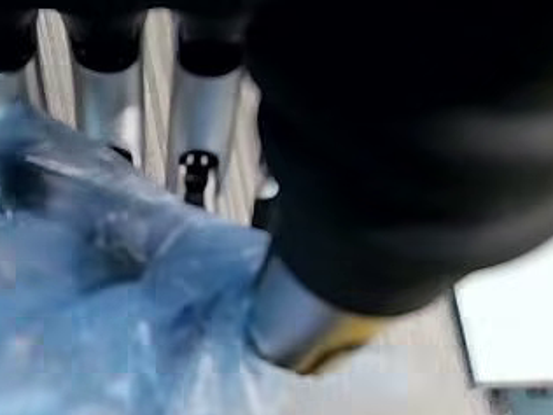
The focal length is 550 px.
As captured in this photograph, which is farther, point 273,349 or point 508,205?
point 273,349

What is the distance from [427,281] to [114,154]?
0.082 m

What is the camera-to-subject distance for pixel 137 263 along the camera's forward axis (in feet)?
0.369

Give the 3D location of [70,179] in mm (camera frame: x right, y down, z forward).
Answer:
(-47, -7, 121)

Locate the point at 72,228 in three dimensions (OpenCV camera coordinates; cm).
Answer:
(-4.5, 0.4, 11.6)

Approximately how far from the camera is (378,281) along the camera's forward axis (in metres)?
0.083

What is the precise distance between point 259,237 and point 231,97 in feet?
0.117

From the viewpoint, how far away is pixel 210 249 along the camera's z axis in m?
0.113

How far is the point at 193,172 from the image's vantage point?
0.141m

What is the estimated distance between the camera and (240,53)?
12.1cm

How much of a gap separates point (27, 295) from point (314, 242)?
62 millimetres

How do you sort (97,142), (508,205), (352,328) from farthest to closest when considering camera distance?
(97,142), (352,328), (508,205)

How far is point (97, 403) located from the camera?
0.098m

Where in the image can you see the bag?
(28, 407)

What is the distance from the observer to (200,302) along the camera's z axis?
10.7cm

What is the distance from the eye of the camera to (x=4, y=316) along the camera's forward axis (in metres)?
0.103

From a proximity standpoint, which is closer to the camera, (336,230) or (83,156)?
(336,230)
